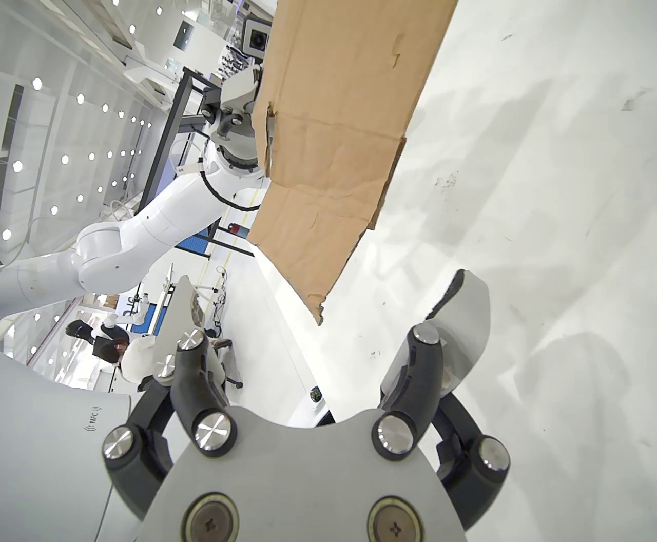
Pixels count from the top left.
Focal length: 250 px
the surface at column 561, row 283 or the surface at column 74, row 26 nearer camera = The surface at column 561, row 283.
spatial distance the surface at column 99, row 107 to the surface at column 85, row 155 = 0.8 m.
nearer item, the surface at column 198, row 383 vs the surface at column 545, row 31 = The surface at column 198, row 383.
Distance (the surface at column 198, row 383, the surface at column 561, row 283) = 0.2 m.
